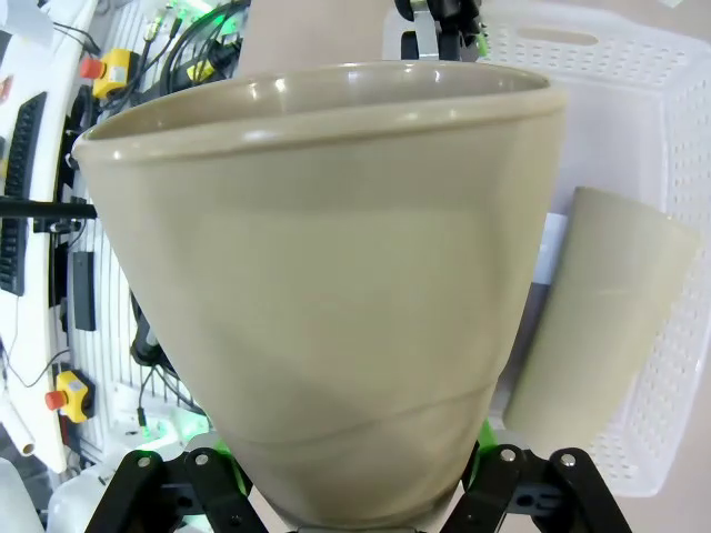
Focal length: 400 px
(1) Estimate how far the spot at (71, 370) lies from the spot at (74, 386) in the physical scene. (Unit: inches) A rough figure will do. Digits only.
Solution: 3
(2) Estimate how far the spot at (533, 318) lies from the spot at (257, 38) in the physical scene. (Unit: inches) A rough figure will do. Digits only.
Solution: 14
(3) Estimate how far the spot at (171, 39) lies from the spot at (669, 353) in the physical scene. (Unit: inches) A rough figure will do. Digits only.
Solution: 29
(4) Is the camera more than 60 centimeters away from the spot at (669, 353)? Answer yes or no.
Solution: no
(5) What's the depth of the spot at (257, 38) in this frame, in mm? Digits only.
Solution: 339
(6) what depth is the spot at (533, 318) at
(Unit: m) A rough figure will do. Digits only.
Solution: 0.27
